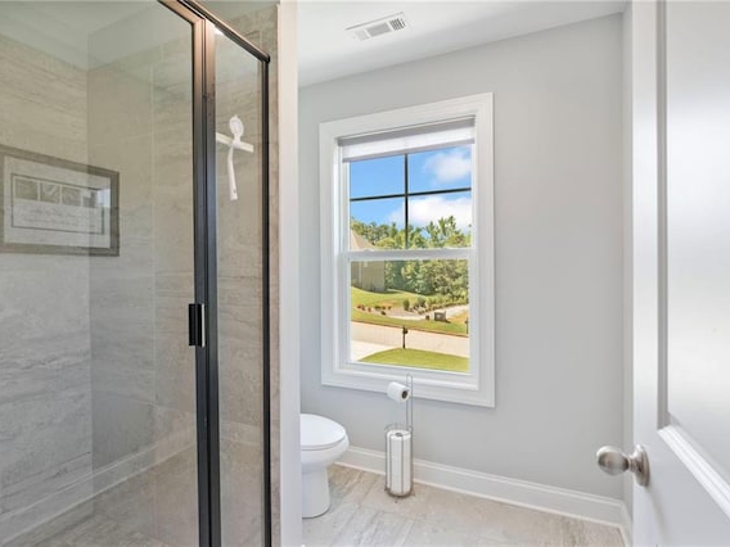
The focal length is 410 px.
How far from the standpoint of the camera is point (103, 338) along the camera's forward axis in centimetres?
180

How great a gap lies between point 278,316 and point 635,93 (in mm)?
1223

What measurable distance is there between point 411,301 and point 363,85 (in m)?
1.34

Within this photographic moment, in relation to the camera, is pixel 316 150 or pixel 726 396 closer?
pixel 726 396

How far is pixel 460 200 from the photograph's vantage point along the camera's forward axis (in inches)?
92.9

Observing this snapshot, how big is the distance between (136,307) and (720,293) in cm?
186

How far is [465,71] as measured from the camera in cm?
221

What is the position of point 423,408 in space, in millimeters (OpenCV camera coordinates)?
(335, 778, 2351)

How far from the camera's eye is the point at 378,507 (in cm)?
207

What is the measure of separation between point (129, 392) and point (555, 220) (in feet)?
7.00

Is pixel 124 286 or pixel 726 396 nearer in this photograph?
pixel 726 396

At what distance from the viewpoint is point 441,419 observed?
230 cm

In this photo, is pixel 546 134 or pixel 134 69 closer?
pixel 134 69

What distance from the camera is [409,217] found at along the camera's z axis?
249 cm

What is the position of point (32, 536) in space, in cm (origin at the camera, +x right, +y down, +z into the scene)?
(-131, 104, 162)

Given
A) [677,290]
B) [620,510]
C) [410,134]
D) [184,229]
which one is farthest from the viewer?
[410,134]

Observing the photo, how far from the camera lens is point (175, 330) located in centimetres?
159

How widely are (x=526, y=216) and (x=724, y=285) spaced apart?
175 cm

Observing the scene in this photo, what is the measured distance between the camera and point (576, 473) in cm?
201

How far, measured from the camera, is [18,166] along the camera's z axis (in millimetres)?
1603

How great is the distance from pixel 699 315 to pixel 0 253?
6.85 feet

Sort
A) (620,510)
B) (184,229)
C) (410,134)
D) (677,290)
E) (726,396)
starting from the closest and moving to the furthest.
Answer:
(726,396) < (677,290) < (184,229) < (620,510) < (410,134)

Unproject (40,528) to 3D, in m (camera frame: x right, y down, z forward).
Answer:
(-1.29, 1.02, 1.63)
